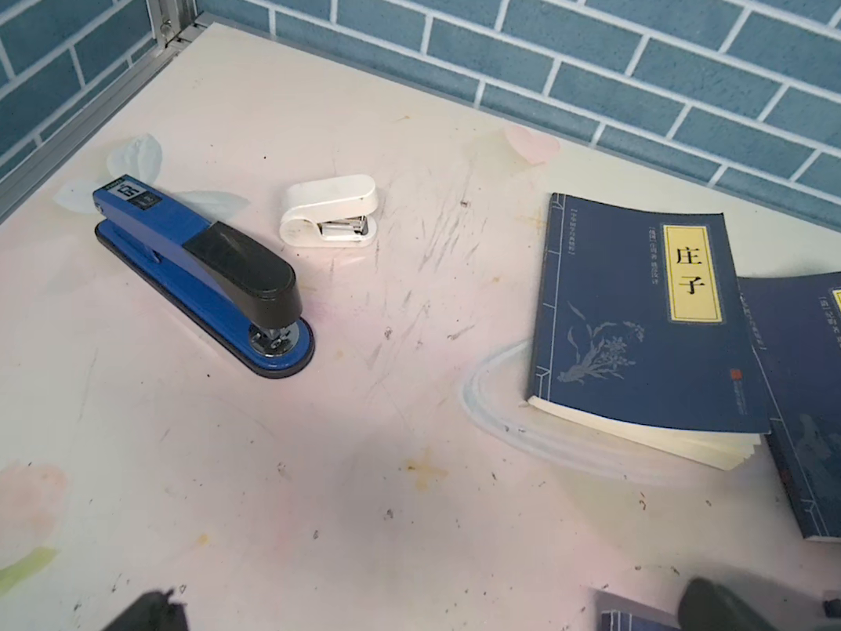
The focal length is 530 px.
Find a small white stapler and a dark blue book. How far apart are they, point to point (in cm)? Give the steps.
Small white stapler: at (325, 219), depth ≈ 34.3 cm
Dark blue book: at (644, 359), depth ≈ 32.9 cm
Difference across the image ≈ 21.9 cm
Depth difference = 34.3 − 32.9 = 1.4 cm
Straight-line distance = √(difference across the image² + depth difference²) = √(21.9² + 1.4²) = 21.9 cm
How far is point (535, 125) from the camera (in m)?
0.521
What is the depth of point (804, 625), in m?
0.274
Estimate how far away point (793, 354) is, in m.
0.367
